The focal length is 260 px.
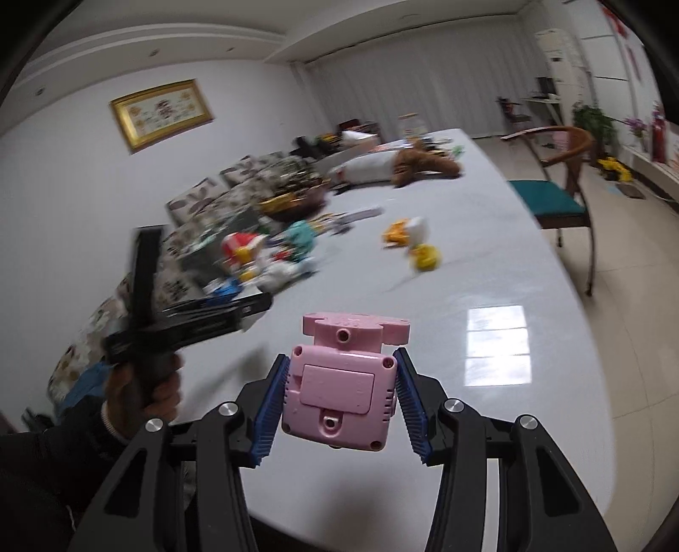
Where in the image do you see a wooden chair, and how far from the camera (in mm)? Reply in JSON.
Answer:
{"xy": [556, 200], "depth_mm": 783}

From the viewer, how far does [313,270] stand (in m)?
0.42

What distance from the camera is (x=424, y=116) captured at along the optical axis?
3.65 meters

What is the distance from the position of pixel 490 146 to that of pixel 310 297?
4.32 metres

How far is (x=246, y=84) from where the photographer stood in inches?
89.70

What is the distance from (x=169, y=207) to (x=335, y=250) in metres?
1.82

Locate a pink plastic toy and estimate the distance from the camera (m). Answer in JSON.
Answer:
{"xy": [341, 393], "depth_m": 0.096}

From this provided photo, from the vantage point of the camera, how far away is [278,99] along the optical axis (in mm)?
2818

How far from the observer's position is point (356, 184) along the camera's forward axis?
2.420ft

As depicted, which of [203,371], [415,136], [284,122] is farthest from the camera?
[284,122]

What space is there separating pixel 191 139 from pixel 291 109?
1998 mm

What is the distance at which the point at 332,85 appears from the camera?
368.8 centimetres

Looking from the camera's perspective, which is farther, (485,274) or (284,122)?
(284,122)

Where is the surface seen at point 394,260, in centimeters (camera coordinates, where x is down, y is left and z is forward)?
(-4.9, -7.3, 35.6)

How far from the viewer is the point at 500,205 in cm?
35.9

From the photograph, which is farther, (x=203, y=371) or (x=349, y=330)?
(x=203, y=371)

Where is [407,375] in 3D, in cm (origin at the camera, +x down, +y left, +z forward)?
(3.1, -2.5, 9.4)

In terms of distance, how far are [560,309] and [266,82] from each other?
13.111ft

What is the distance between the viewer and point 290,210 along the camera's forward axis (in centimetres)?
63.8
